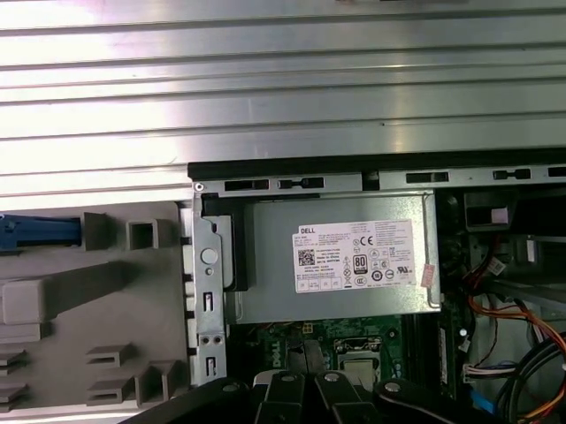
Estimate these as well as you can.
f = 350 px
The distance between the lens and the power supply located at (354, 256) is 22.2 centimeters.
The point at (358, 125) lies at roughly 38.7 centimeters from the camera.
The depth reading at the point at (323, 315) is 22.1 centimeters.
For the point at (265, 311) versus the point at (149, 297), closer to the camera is the point at (265, 311).
